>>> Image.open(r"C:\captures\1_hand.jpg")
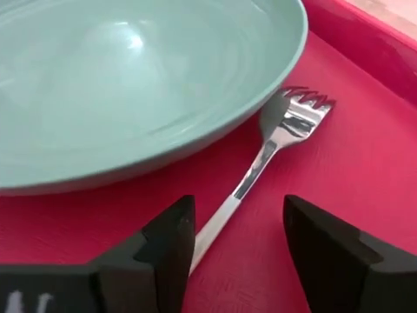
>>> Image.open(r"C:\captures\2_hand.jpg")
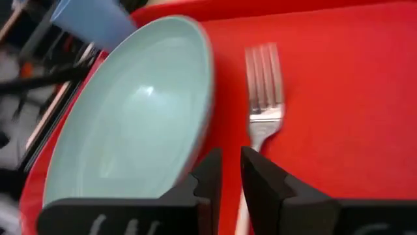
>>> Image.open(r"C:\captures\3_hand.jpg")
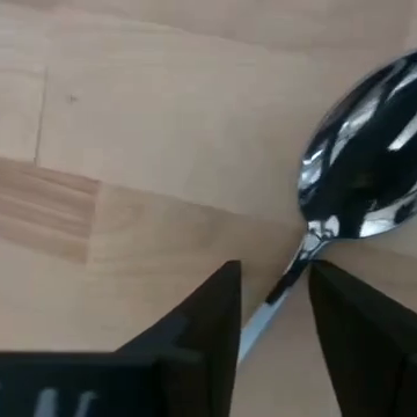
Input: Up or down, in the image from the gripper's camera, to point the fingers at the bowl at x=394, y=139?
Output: Up.
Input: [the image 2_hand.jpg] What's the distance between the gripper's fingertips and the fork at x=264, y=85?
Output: 2.8 inches.
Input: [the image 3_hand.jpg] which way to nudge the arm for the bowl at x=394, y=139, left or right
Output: Right.
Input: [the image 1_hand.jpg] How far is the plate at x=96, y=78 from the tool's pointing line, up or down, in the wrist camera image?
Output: 1.6 inches up.
